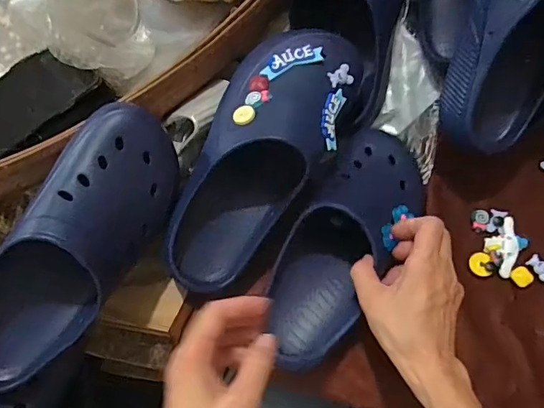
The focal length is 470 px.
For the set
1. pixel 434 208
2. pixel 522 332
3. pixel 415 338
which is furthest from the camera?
pixel 434 208

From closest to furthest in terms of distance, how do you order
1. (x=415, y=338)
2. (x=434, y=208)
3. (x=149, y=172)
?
(x=415, y=338), (x=149, y=172), (x=434, y=208)

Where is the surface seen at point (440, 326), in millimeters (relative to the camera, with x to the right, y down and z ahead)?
(130, 95, 366)

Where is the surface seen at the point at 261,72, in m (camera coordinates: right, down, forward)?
(-0.011, -0.127, 0.452)

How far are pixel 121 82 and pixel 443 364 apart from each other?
44.9 cm

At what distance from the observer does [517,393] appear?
1.455 feet

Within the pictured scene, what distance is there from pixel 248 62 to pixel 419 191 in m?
0.220

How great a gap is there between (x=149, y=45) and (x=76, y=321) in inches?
13.18

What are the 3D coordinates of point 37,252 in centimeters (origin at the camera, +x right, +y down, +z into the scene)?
(-19.3, 4.0, 37.8)

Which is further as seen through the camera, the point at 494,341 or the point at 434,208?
the point at 434,208

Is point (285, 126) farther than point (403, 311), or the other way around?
point (285, 126)

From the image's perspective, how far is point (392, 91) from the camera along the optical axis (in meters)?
0.543

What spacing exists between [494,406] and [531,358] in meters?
0.058

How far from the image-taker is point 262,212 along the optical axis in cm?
47.3

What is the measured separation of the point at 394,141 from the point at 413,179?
0.155 ft

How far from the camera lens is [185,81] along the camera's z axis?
48.8 cm

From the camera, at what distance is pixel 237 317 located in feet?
1.181

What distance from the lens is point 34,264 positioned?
0.384 m

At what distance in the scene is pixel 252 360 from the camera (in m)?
0.328

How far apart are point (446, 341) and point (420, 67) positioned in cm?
31.9

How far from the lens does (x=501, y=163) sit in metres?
0.540

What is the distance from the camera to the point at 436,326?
1.196 feet
